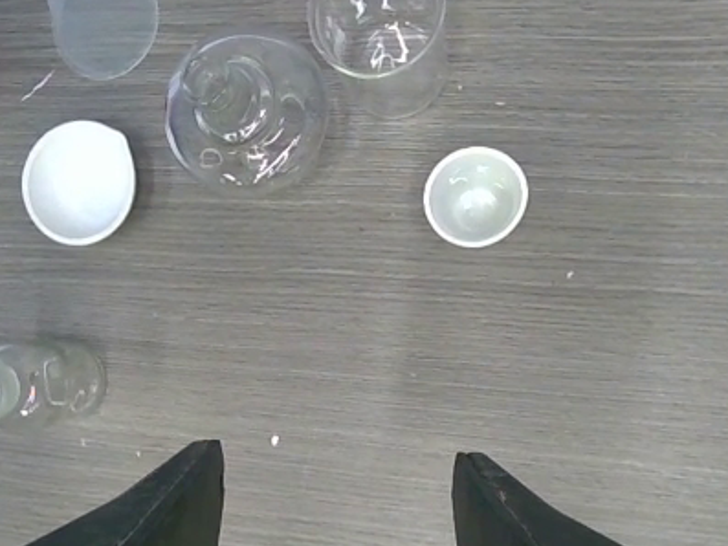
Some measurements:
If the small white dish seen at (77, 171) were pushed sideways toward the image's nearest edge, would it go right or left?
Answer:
left
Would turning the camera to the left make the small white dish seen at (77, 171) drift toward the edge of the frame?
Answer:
no
